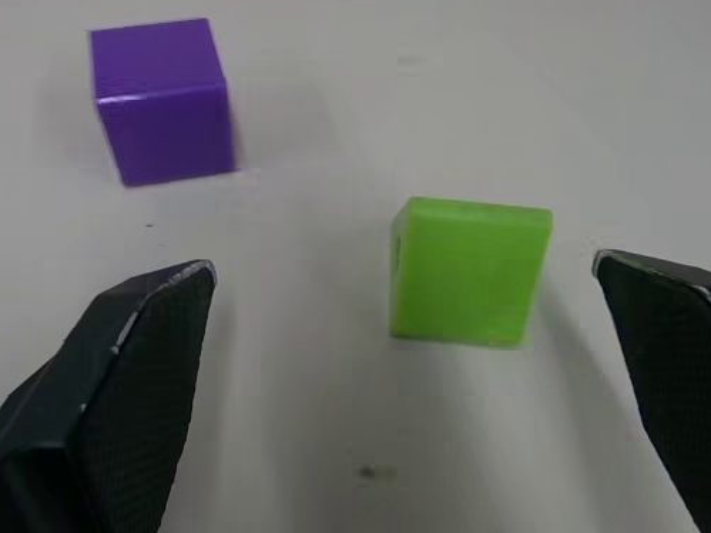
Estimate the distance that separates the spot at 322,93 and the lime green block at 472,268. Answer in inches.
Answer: 3.5 in
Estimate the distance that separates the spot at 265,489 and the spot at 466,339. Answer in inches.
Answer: 2.0 in
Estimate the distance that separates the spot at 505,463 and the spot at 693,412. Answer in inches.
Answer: 1.6 in
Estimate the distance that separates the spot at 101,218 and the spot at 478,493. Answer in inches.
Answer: 4.3 in
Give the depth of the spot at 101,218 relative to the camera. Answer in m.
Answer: 0.141 m
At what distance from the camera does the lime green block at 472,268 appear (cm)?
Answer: 11.1 cm
